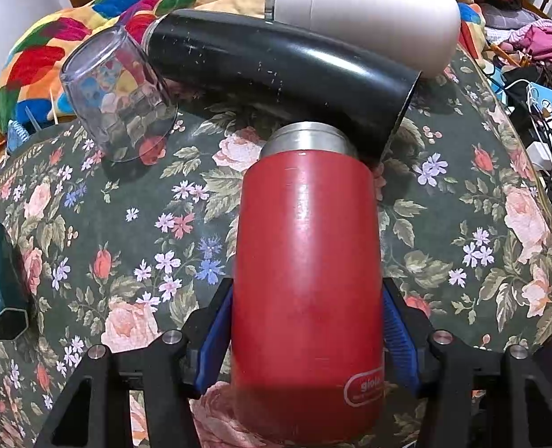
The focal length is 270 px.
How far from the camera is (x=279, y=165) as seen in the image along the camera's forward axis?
10.1cm

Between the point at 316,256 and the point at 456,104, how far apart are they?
0.193 metres

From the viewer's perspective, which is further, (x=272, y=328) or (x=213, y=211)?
(x=213, y=211)

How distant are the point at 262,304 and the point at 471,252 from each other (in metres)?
0.131

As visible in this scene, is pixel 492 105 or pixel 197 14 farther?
pixel 492 105

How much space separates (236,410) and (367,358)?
0.053m

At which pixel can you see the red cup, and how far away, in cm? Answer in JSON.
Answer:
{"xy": [308, 284], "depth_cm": 8.6}

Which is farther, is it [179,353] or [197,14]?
[197,14]

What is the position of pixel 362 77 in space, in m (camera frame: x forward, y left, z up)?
(0.112, -0.040, 0.070)

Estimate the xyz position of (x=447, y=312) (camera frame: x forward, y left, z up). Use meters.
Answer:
(0.125, -0.093, -0.051)

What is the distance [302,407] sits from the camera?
7.3cm

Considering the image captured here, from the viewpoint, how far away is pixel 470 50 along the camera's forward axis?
0.354 m

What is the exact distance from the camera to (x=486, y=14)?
49.8 centimetres

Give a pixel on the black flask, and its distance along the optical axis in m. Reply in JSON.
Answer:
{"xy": [281, 70], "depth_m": 0.128}

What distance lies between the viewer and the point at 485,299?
123mm

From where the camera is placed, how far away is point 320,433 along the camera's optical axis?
0.069 metres

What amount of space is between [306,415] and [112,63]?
19.8cm

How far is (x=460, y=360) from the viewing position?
5.7cm

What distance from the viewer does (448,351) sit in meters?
0.062
